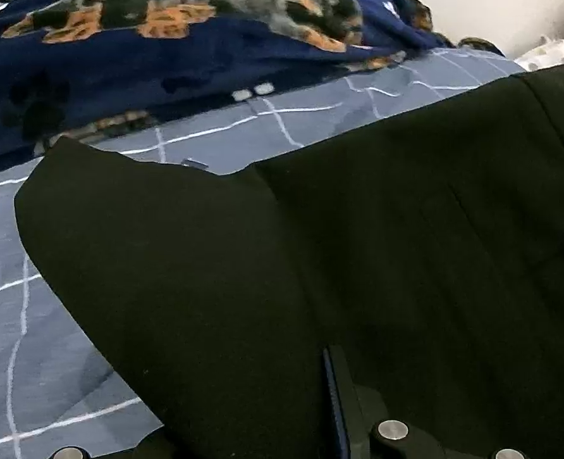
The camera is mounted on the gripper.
What's the depth of the black pants near (411, 268) in this frame, in inches? A rough figure will do. Leave out the unit. 6
Give me the direct distance from the surface at (74, 4) to the black pants near (411, 268). Give it in inches. A rough figure will do. Leave out the unit. 17
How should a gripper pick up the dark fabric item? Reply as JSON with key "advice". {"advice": "Pinch a fold or edge of the fabric firmly, then lift slowly without catching the sheet beneath."}
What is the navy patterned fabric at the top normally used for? Covering something or keeping warm
is the surface at (410, 168) further away than 10 inches from cam No.
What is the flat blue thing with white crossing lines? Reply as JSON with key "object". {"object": "bedsheet"}
